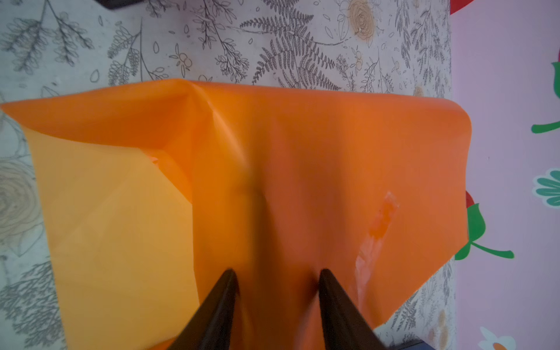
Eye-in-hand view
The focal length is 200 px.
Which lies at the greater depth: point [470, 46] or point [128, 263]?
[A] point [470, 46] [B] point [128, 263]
A
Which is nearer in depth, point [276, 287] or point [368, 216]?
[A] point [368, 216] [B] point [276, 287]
B
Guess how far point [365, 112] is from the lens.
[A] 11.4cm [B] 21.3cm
A
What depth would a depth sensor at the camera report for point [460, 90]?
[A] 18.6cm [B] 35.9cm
B
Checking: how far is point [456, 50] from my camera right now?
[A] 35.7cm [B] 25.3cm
A
